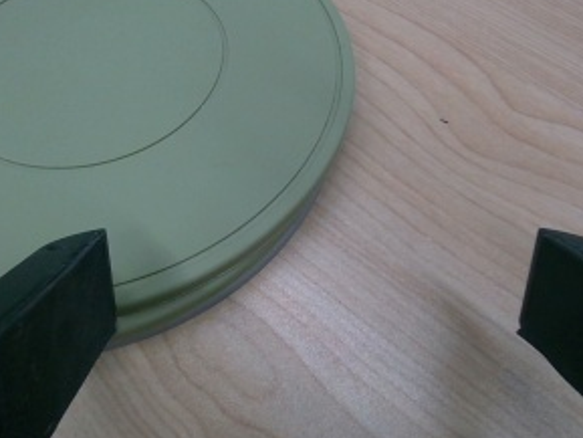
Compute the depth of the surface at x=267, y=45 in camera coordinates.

13.6 centimeters

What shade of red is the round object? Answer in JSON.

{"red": false, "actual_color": "muted green"}

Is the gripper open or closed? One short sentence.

The gripper is open.

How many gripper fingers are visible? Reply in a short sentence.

Two gripper fingers are visible.

